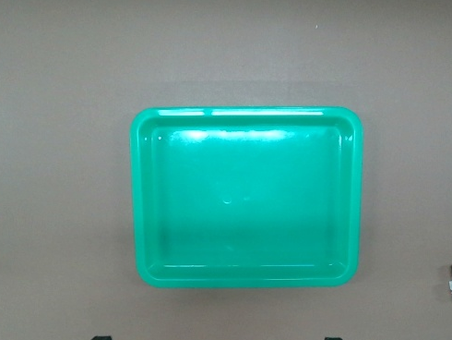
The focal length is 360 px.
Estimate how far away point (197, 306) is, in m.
0.573
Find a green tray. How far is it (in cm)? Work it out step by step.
Position in the image: (245, 192)
Edge pixels: (133, 197), (360, 197)
Apparent size = 360 − 133 = 227 px
Physical size ≈ 33.1 cm
Depth = focal length × physical size ÷ apparent size = 360 × 33.1 ÷ 227 = 52.5 cm
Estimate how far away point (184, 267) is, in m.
0.561
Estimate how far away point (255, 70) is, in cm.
52.3
